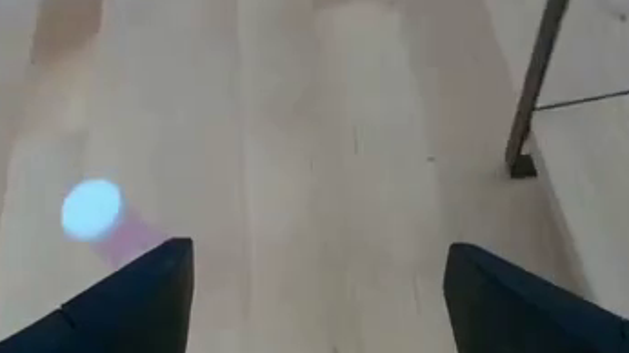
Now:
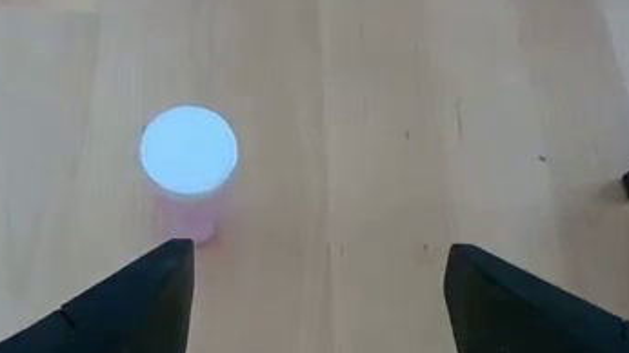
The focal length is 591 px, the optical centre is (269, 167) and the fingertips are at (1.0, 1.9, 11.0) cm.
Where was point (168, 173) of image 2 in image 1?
[80, 228]
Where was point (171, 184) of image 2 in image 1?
[82, 236]
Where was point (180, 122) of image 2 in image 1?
[88, 193]
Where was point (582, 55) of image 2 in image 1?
[469, 63]
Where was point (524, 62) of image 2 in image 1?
[414, 83]
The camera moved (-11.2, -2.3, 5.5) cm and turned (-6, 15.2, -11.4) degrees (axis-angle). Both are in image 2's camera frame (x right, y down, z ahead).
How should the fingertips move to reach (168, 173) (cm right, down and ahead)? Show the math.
Match in image 1: (80, 228)
Lens distortion: small
With the camera's turn undone = (80, 228) rotated by (6, -15.2, 11.4) degrees = (-116, 109)
Disparity in x = -116 − 168 = -284 px
Pixels from centre = -116 − 269 = -385 px
Depth = (focal length × move right − pixels from centre × move ahead) ÷ disparity = (591 × (-11.2) − (-385) × 5.5) ÷ (-284) = (-6619.2 − (-2117.5)) ÷ (-284) = -4501.7 ÷ (-284) = 15.9 cm
Right of the camera = (x − centre x) × depth ÷ focal length = (168 − 269) × 15.9 ÷ 591 = -2.7 cm
Down from the camera = (y − centre y) × depth ÷ focal length = (173 − 167) × 15.9 ÷ 591 = 0.2 cm
Offset = (right, down, depth) − fingertips = (-2.7, 0.2, 15.9) − (1.0, 1.9, 11.0) = (-3.7, -1.7, 4.9) cm
Would closing now pinch that exact spot? no
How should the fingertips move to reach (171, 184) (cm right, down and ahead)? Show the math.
Match in image 1: (82, 236)
Lens distortion: small
With the camera's turn undone = (82, 236) rotated by (6, -15.2, 11.4) degrees = (-115, 119)
Disparity in x = -115 − 171 = -286 px
Pixels from centre = -115 − 269 = -384 px
Depth = (focal length × move right − pixels from centre × move ahead) ÷ disparity = (591 × (-11.2) − (-384) × 5.5) ÷ (-286) = (-6619.2 − (-2112)) ÷ (-286) = -4507.2 ÷ (-286) = 15.8 cm
Right of the camera = (x − centre x) × depth ÷ focal length = (171 − 269) × 15.8 ÷ 591 = -2.6 cm
Down from the camera = (y − centre y) × depth ÷ focal length = (184 − 167) × 15.8 ÷ 591 = 0.5 cm
Offset = (right, down, depth) − fingertips = (-2.6, 0.5, 15.8) − (1.0, 1.9, 11.0) = (-3.6, -1.4, 4.8) cm
Would closing now pinch that exact spot? no
